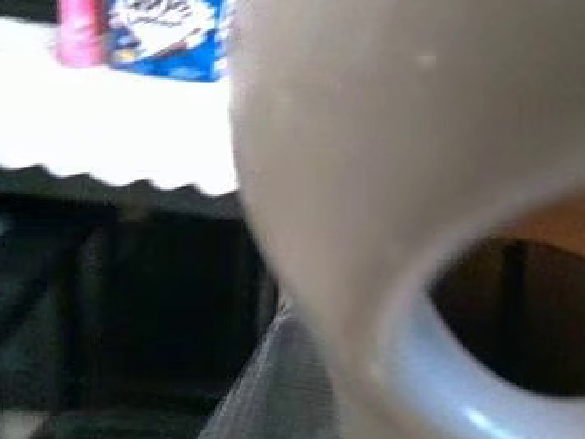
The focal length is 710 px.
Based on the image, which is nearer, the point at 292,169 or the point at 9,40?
the point at 292,169

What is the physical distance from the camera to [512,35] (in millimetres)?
66

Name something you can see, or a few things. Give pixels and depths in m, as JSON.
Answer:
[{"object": "broom handle", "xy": [554, 200], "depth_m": 0.064}]

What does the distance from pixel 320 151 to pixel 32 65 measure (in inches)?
34.03

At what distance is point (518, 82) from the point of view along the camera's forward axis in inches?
2.58

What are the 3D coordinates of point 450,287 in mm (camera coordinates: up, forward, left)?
(-6, 66, -15)

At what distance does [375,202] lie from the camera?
2.79 inches

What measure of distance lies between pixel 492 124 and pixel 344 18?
25 mm

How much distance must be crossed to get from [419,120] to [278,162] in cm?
2.2

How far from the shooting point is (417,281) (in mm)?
62

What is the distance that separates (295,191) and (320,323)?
0.02 meters

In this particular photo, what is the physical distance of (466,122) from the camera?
6.9 centimetres

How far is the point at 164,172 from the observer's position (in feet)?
2.82

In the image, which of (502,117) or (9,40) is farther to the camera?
(9,40)

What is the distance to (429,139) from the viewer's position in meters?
0.07

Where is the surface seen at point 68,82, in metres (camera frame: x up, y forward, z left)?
(0.155, 0.850, 0.252)

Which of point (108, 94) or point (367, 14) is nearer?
point (367, 14)

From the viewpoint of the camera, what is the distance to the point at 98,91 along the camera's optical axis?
33.28 inches
